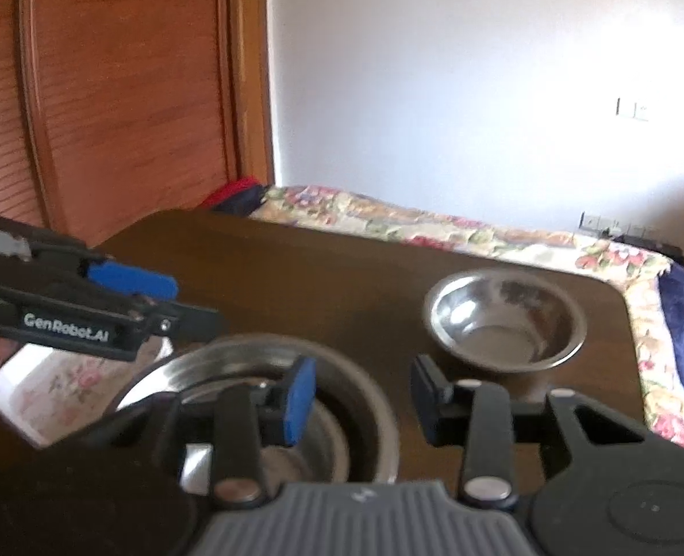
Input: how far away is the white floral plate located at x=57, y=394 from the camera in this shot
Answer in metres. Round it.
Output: Somewhere near 0.28 metres.
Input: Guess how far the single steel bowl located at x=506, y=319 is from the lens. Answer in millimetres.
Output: The camera is 345 millimetres from the single steel bowl located at x=506, y=319.
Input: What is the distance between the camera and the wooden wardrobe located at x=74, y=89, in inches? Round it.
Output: About 31 inches from the camera.
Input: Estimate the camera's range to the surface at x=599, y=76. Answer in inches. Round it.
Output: About 59 inches from the camera.
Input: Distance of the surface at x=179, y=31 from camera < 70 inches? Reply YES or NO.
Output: YES
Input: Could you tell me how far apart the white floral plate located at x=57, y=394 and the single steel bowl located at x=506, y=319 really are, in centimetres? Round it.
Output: Approximately 39 centimetres.
